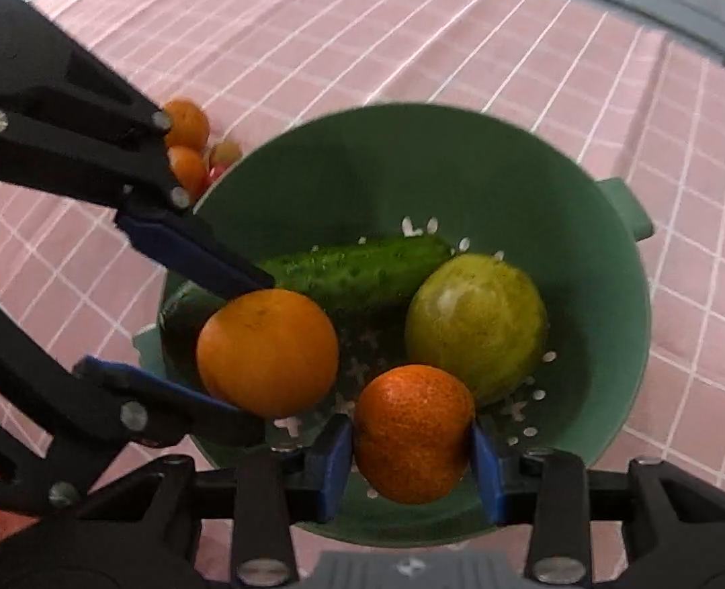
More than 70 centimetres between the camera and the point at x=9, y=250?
Nope
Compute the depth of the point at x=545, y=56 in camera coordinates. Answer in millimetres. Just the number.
368
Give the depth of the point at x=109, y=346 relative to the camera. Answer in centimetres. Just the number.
27.6
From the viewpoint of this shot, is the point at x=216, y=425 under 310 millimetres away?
Yep
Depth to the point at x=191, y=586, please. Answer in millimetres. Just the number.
53
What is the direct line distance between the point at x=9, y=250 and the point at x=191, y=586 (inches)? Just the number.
15.0
